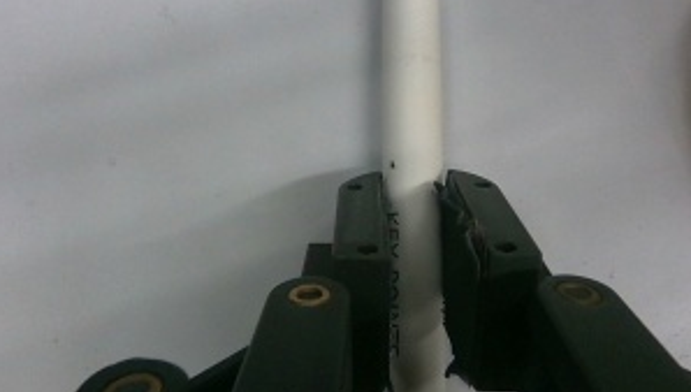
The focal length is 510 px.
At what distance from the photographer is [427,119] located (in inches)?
3.66

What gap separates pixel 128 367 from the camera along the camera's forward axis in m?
0.062

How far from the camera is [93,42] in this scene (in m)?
0.122

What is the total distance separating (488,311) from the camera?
72 mm

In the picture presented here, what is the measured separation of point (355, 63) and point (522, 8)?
0.042m

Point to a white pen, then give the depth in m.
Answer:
(411, 96), 0.094 m

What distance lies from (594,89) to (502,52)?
23 millimetres

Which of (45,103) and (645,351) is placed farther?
(45,103)

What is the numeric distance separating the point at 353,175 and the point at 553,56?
54mm

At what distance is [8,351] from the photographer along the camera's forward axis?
0.112 meters

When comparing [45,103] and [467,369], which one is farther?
[45,103]

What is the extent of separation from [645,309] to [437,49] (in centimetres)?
7.2

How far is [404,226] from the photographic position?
0.298 ft

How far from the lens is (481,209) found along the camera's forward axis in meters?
0.080

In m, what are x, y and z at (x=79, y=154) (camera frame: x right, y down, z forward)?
(-0.061, -0.010, 0.118)

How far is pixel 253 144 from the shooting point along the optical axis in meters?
0.116

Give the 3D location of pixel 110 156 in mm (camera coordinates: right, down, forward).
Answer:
(-54, -9, 118)
